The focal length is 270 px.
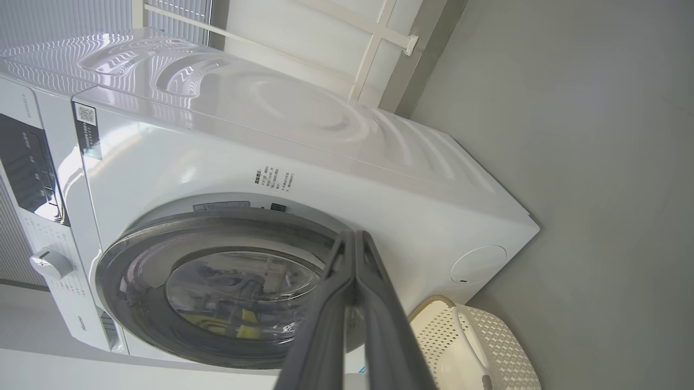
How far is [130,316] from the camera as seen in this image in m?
0.407

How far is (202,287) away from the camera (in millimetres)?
462

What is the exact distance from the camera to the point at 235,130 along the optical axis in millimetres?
311

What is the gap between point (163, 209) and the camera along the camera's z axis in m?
0.320

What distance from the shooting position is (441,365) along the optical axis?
1.960ft

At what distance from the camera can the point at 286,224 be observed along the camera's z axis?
324 millimetres

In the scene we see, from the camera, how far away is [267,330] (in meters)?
0.555

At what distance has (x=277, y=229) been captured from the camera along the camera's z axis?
328 mm

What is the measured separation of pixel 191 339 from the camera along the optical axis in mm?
499
